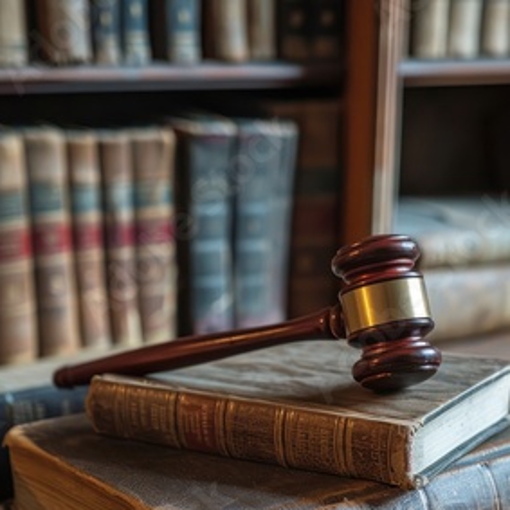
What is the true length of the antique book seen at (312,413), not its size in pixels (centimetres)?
24.5cm

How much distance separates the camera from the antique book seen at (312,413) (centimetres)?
102.7cm

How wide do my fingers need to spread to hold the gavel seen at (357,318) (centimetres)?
8.1cm

